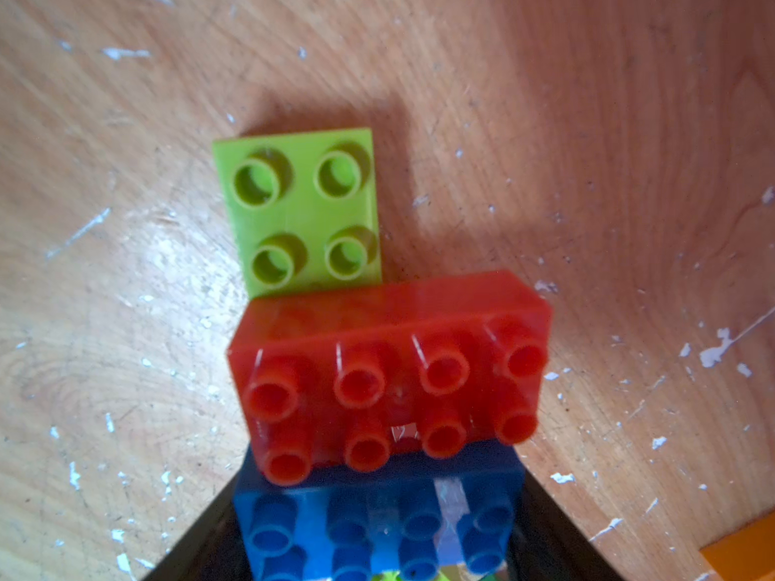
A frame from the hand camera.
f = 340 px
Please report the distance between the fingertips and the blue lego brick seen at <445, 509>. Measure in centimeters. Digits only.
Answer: 2.4
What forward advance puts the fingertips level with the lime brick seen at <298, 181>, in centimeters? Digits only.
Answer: 1.0
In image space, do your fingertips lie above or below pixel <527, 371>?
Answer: below
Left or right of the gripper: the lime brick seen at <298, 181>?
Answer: left
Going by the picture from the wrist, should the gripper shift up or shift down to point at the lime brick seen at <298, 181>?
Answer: up
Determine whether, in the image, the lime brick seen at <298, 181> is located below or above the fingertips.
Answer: above
